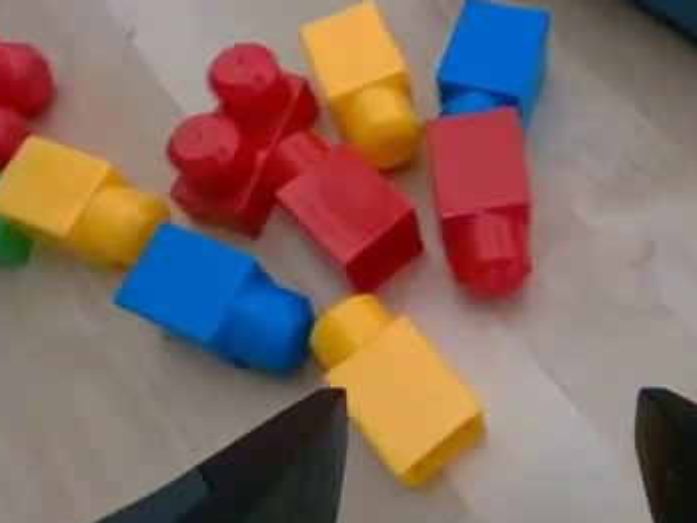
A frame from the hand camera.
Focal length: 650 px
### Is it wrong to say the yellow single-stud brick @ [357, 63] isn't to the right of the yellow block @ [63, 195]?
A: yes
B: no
A: yes

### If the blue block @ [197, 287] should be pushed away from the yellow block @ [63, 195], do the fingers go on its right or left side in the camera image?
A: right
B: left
B: left

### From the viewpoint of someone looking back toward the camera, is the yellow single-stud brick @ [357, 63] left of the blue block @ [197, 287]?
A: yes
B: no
A: yes

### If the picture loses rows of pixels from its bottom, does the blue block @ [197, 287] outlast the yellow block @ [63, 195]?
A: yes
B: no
B: no

